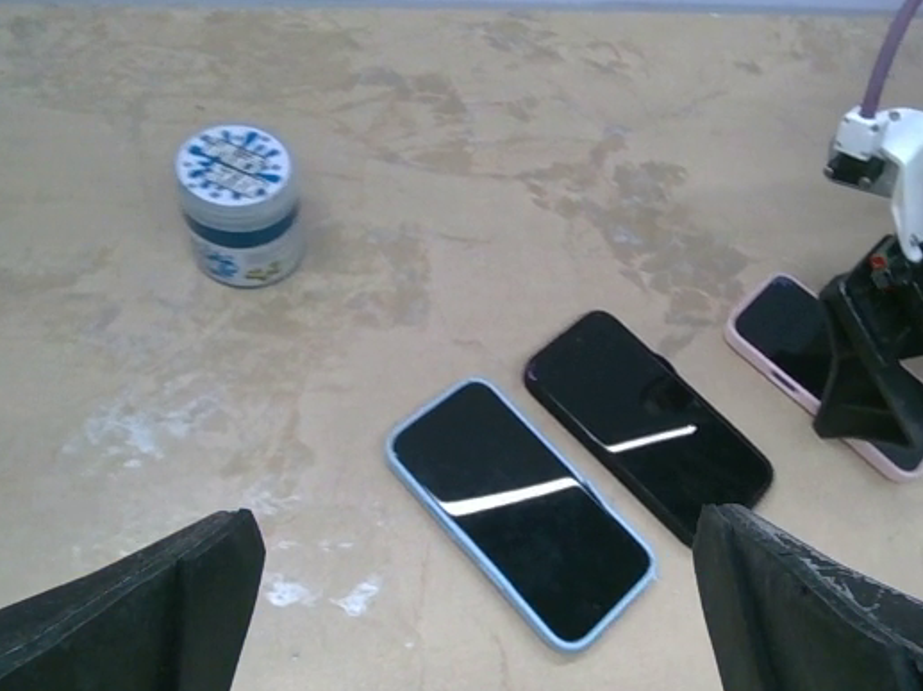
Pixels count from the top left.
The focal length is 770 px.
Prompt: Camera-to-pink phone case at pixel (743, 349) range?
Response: 19.5in from the camera.

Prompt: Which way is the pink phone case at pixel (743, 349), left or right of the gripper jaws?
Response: Going by the photo, right.

